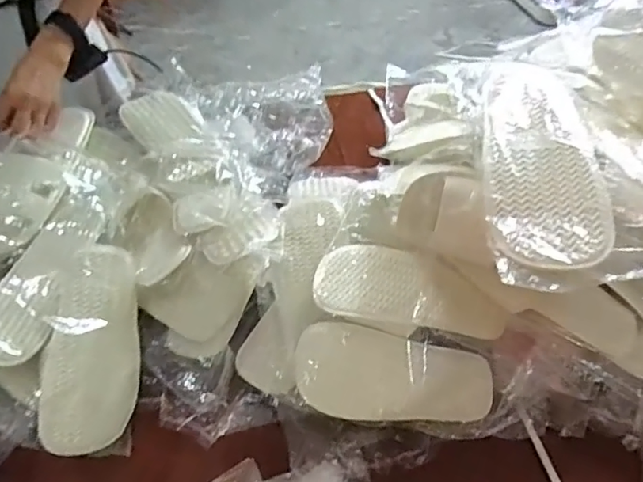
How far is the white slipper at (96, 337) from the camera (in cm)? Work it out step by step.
Edge pixels: (93, 245), (85, 455)
True size across the line of sight ~ 24.2 cm
Apparent size = sqrt((93 - 85)**2 + (455 - 245)**2) = 210 px
Focal length ~ 530 px
Distance from the camera = focal length * true size / apparent size = 530 * 24.2 / 210 = 61.1 cm
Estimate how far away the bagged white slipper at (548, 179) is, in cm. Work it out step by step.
Edge pixels: (540, 67), (554, 270)
True size across the line of sight ~ 20.7 cm
Apparent size = sqrt((554 - 540)**2 + (270 - 67)**2) = 203 px
Distance from the camera = focal length * true size / apparent size = 530 * 20.7 / 203 = 54.0 cm
